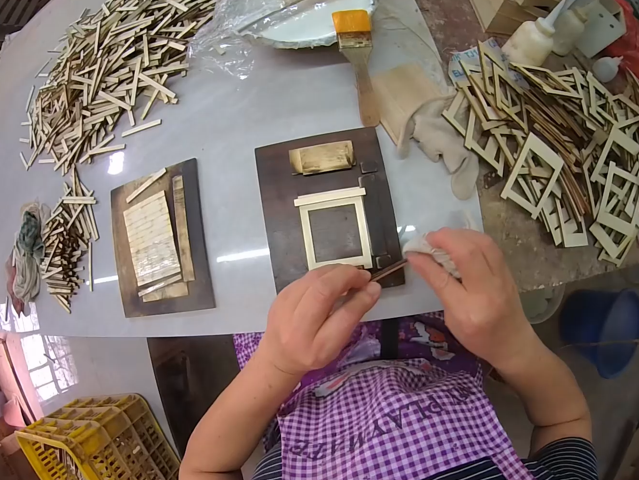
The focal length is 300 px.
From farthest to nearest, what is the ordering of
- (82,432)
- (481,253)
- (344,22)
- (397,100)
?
(82,432) > (397,100) > (344,22) > (481,253)

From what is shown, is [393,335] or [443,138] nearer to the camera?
[443,138]

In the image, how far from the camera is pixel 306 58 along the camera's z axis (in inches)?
13.88

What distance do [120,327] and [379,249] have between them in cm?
39.1

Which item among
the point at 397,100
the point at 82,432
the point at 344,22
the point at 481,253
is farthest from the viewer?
the point at 82,432

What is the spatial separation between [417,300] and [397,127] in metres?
0.209

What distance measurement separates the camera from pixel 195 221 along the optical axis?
0.352 m

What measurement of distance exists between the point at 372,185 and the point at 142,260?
31.2cm

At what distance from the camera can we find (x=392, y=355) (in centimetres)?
39.7

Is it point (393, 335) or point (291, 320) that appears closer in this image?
point (291, 320)

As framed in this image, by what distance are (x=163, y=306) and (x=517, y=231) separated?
484 millimetres

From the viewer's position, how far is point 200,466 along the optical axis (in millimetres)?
250

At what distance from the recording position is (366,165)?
325mm

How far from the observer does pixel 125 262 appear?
35.8 centimetres

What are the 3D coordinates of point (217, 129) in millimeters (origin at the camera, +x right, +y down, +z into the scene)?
(-134, -149, 358)

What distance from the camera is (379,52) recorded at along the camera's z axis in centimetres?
34.0

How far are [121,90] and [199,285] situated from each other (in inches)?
13.45

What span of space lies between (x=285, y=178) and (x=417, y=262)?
0.580 feet

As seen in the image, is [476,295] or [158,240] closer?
[476,295]

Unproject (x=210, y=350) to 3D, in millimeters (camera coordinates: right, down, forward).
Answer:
(-412, 412, 1011)

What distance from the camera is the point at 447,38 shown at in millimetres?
347

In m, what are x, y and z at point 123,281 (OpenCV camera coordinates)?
(-0.284, 0.054, 0.358)

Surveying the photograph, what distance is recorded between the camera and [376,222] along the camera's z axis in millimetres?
324
